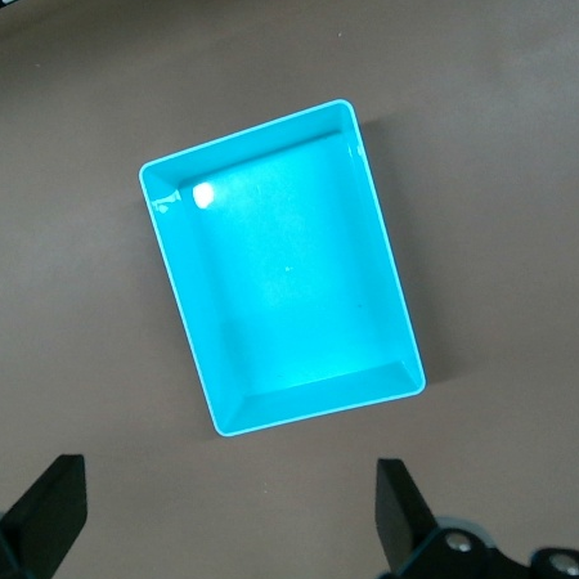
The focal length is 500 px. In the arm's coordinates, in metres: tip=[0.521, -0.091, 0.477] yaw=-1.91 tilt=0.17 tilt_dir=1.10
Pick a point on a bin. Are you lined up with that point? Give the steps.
Bin: at (188, 288)
Going straight down, the gripper lands at: (317, 301)
Gap right in the picture ≈ -0.147 m
Gap up in the picture ≈ 0.020 m
Picture right, in the arm's axes = (cos(yaw), sin(yaw)) = (cos(-1.91), sin(-1.91)) = (-0.333, -0.943)
Picture up, in the arm's axes = (-sin(yaw), cos(yaw)) = (0.943, -0.333)
Move = gap right · picture right + gap up · picture up = -0.147 · (-0.333, -0.943) + 0.020 · (0.943, -0.333) = (0.068, 0.132) m
New position = tip + move = (0.521, -0.091) + (0.068, 0.132) = (0.589, 0.041) m
Distance to move = √(0.068² + 0.132²) = 0.148 m
Lined up (within 0.02 m)? 0.148 ≥ 0.02, so no
